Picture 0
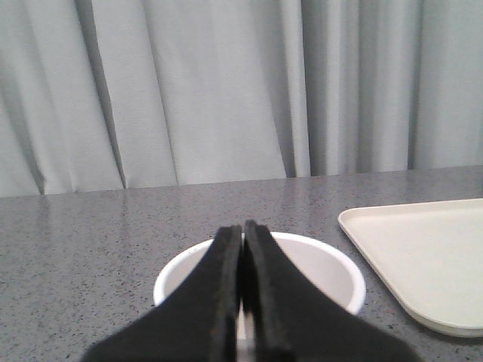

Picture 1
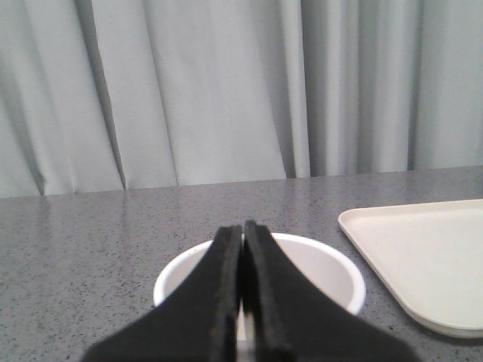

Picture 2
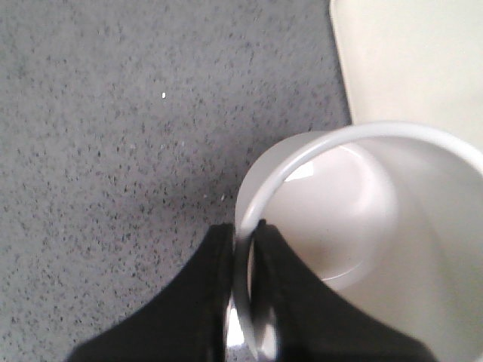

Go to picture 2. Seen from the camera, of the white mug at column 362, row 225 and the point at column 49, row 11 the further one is the point at column 49, row 11.
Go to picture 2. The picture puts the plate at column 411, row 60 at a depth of 12 inches.
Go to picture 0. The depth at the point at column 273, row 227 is 18 inches.
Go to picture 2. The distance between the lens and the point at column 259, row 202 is 4 inches.
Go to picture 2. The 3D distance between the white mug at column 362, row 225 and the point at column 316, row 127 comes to 5 inches.
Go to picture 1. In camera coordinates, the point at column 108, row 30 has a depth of 22 inches.
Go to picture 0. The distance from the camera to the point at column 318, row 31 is 24 inches.
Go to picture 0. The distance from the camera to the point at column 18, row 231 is 19 inches.
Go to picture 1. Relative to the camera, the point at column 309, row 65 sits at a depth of 25 inches.
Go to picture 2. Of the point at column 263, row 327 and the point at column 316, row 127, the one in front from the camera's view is the point at column 263, row 327.
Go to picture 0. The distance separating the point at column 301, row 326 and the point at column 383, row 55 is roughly 25 inches.
